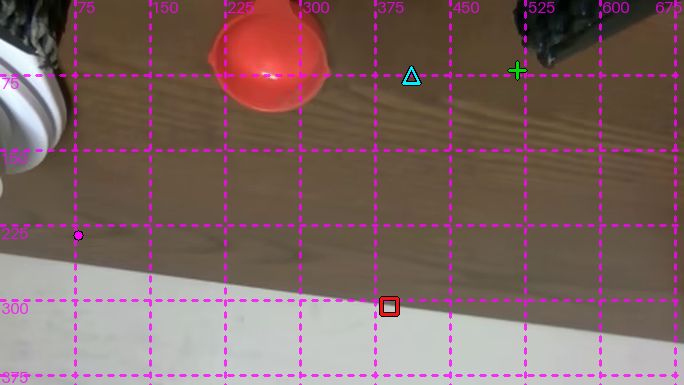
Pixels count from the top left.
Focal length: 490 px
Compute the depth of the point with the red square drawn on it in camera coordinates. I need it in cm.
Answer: 62.0
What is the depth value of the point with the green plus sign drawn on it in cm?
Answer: 30.8
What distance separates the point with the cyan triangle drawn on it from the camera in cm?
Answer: 31.3
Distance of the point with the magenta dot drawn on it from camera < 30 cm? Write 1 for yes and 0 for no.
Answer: 0
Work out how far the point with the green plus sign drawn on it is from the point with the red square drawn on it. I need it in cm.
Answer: 38.2
